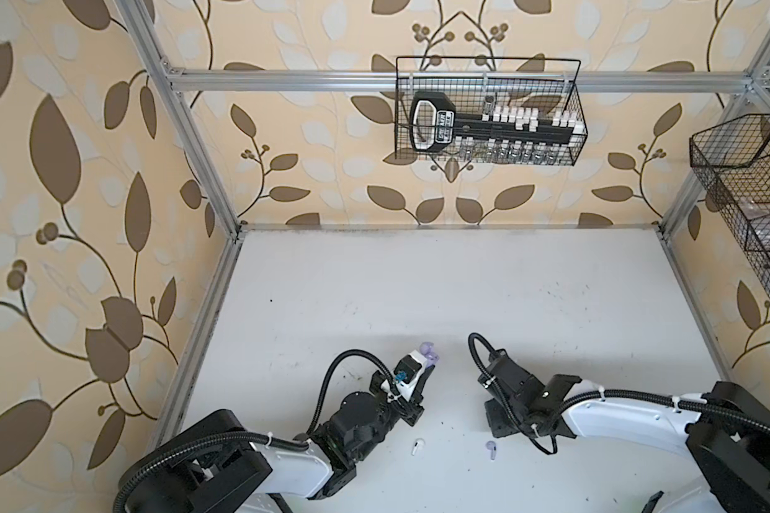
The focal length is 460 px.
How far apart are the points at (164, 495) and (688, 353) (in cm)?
99.2
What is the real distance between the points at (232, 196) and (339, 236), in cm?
29.8
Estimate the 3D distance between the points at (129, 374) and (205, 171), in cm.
50.7
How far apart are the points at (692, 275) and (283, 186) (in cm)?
107.5
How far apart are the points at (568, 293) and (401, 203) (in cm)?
47.8
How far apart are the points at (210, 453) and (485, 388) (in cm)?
39.4
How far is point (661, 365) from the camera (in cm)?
96.2
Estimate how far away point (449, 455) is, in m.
0.85
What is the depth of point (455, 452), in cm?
85.4
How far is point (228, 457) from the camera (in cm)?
50.0
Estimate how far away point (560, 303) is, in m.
1.08
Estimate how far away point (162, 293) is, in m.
0.96
